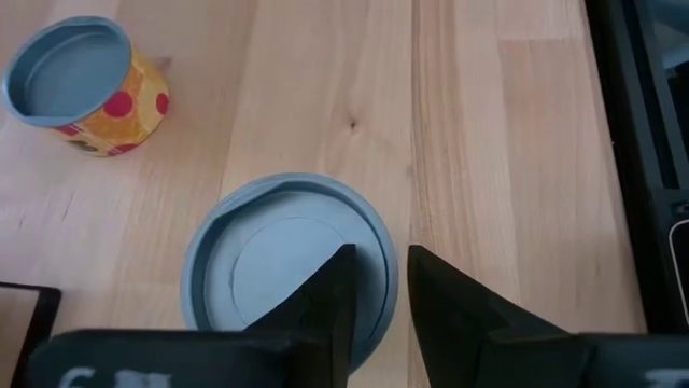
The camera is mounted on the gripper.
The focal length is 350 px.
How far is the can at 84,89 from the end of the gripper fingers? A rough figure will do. 16 centimeters
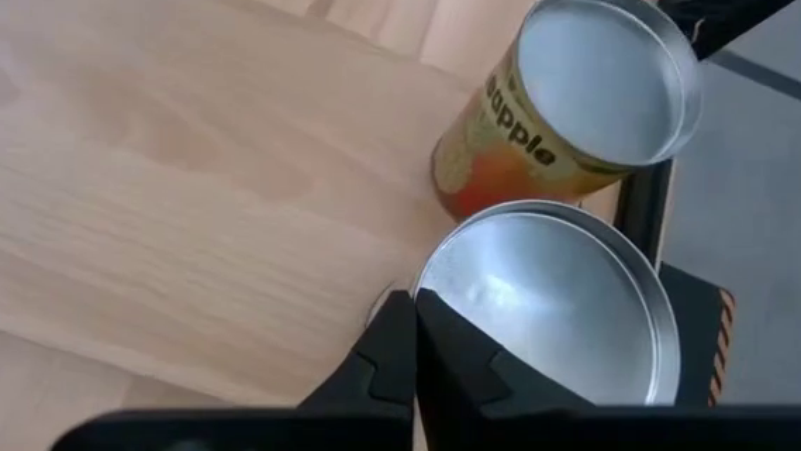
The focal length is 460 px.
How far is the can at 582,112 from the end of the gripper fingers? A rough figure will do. 10 centimeters
